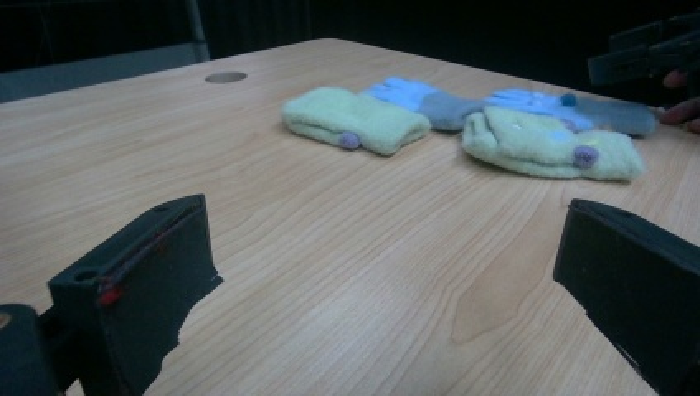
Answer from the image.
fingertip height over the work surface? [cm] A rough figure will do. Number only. 6
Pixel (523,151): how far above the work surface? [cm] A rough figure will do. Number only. 2
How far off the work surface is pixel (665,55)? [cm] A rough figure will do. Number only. 7
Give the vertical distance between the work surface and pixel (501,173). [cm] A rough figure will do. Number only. 0
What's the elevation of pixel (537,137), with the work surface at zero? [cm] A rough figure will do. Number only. 2
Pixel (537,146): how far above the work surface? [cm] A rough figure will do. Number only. 2
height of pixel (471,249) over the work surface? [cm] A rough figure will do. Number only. 0
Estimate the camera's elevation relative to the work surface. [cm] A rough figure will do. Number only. 13
